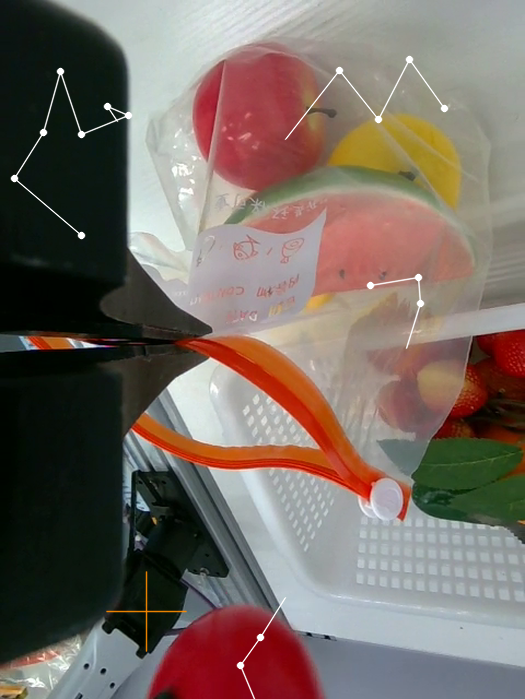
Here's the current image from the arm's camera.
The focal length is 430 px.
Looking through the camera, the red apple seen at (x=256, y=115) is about 230 mm away.
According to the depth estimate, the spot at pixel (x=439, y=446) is 245 mm from the camera.
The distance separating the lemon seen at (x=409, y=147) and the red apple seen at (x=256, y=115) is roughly 90 mm.
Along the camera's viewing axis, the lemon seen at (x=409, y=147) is 243 mm out.
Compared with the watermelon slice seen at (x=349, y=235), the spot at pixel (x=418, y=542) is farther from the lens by 180 mm.
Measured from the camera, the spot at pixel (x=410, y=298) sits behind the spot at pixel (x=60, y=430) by 202 mm.
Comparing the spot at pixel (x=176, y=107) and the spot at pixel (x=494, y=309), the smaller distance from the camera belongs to the spot at pixel (x=494, y=309).
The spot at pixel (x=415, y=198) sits 196 mm from the camera.
